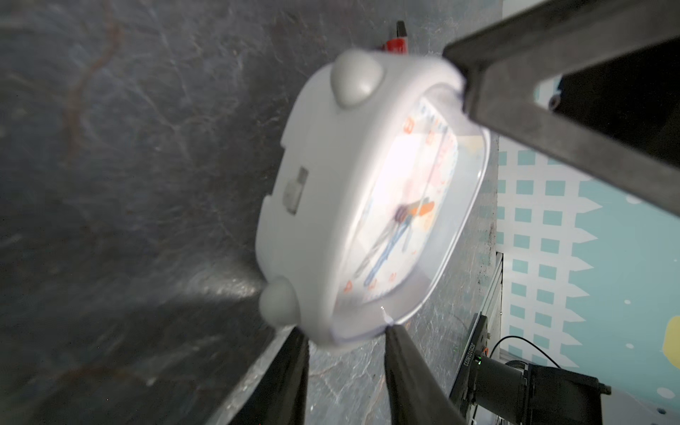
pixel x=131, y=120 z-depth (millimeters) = 62
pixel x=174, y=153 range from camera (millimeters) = 69
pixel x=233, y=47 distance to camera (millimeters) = 79
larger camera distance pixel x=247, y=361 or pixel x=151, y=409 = pixel x=247, y=361
